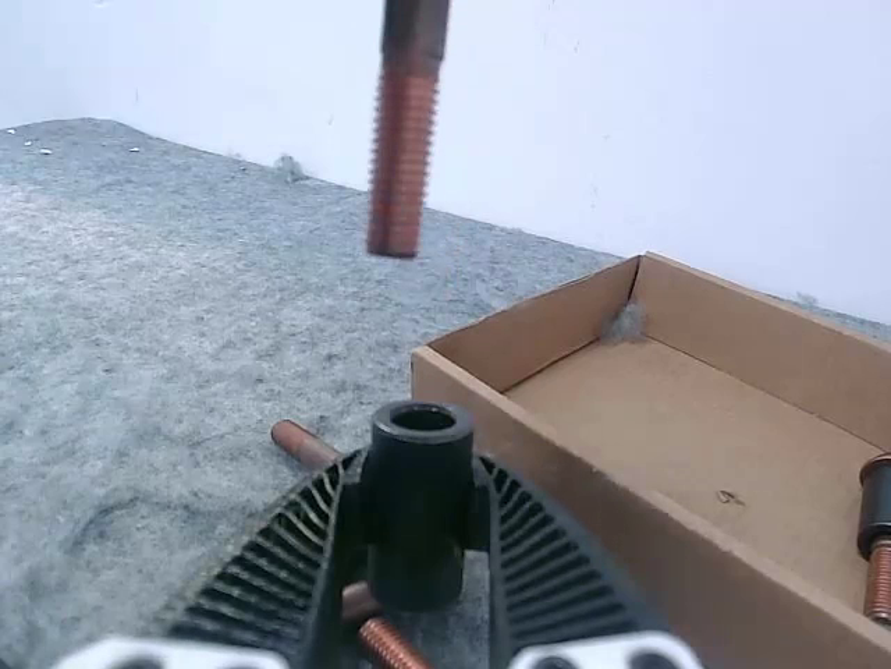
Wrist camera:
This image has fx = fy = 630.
open gripper how much for the black sleeve at [419, 503]? A rough figure will do. Use a full sentence.
Answer: Width-wise, the black sleeve at [419, 503] comes in at 22mm.
In the real world, how long is the black sleeve at [419, 503]? A rough figure will do. Use a full sentence.
Answer: From one end to the other, the black sleeve at [419, 503] is roughly 41mm.
Report the depth value at the black sleeve at [419, 503]. A rough figure will do. Use a full sentence.
Answer: From the viewpoint of this photo, the black sleeve at [419, 503] is 118mm away.
